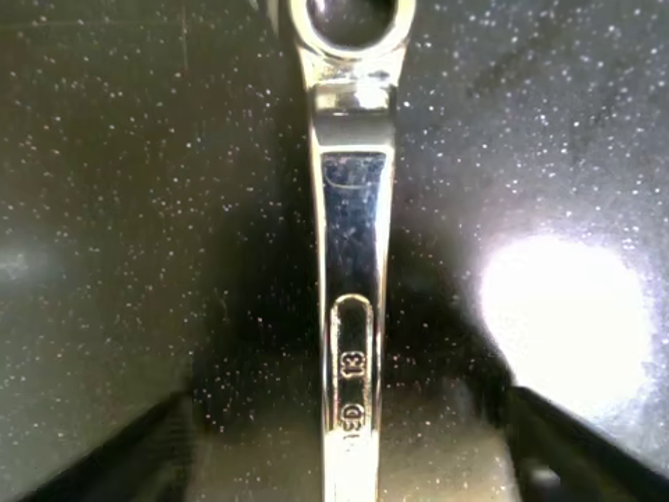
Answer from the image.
camera to the shiny steel wrench at (351,265) distance pls
approximately 8.9 cm
What depth does the camera see the spot at (119,115) at?
approximately 9.1 cm
What depth does the camera see the spot at (637,23) at?
approximately 8.6 cm
For this image, determine the depth of the spot at (226,73).
approximately 8.9 cm
depth from camera for the spot at (524,74)
approximately 8.8 cm
Depth reading at the spot at (131,346)?
approximately 9.8 cm
how far away is the shiny steel wrench at (351,265) from the spot at (244,84)
approximately 4.2 cm
The spot at (131,346) is how far from the spot at (637,23)?
approximately 12.2 cm
